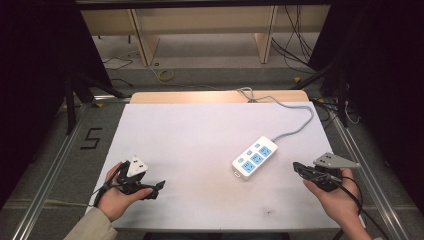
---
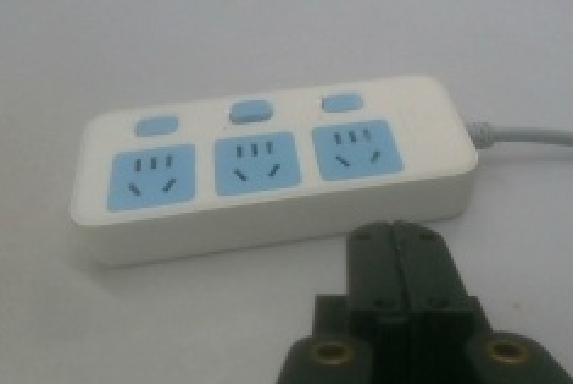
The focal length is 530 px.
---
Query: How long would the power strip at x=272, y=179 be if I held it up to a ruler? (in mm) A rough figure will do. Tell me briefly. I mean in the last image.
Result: Roughly 165 mm.
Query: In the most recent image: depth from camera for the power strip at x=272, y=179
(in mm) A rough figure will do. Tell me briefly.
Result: 213 mm from the camera.
